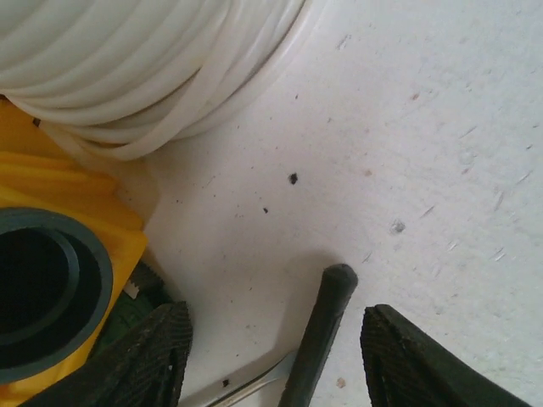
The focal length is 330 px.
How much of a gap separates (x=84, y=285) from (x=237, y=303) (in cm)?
6.8

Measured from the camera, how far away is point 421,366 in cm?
6.3

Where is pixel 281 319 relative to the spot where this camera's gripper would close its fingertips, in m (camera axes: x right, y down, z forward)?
(0.001, 0.019, 0.059)

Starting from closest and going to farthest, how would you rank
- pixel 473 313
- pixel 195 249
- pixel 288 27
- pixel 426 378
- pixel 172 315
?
1. pixel 426 378
2. pixel 172 315
3. pixel 473 313
4. pixel 288 27
5. pixel 195 249

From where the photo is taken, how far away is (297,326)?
15.1cm

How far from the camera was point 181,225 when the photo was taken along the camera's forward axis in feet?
0.578

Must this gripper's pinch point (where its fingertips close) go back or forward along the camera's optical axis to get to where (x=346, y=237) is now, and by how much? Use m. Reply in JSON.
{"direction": "forward", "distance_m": 0.046}

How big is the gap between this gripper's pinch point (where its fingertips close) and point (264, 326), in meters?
0.067

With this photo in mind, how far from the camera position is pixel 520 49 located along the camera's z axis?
11.6 cm

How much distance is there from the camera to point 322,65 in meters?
0.144

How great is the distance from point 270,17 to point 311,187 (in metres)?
0.078

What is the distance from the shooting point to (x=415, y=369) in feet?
0.214

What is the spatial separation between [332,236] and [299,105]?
6.0cm

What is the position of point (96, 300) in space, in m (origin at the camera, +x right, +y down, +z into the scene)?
(-0.071, 0.036, 0.128)

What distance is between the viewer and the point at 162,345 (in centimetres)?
7.6

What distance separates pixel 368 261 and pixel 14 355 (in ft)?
0.444

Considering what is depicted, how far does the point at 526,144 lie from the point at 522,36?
3.8cm

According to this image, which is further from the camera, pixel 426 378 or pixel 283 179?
pixel 283 179

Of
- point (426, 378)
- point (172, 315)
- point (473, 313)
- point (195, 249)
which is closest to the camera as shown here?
point (426, 378)

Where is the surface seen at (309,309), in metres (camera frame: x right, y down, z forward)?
(0.015, 0.046, 0.149)

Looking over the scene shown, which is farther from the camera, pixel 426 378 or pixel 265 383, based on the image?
pixel 265 383

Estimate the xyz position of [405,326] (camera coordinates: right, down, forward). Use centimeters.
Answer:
(3.0, 2.8, 7.6)

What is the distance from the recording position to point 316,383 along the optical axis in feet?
0.450

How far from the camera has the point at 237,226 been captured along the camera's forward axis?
0.163 meters

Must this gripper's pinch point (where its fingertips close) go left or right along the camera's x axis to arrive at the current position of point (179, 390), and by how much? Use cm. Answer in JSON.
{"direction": "left", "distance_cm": 2.7}

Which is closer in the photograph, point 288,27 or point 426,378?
point 426,378
